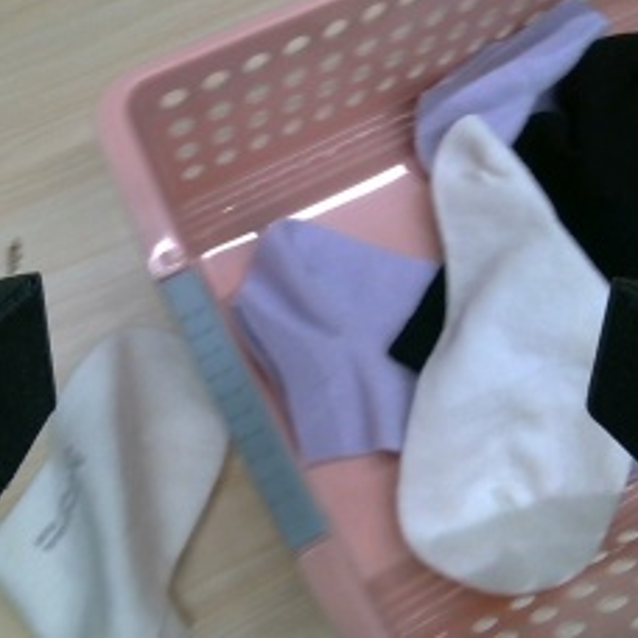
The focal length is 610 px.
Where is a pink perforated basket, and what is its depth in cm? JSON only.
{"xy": [256, 127], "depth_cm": 23.5}
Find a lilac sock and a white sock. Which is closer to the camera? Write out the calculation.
Lilac sock: pixel (331, 289), depth ≈ 24.7 cm
White sock: pixel (513, 474), depth ≈ 22.2 cm
Comparison: 22.2 < 24.7
Answer: white sock
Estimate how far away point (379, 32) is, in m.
0.220
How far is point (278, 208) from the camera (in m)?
0.261
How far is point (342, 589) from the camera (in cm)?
14.7
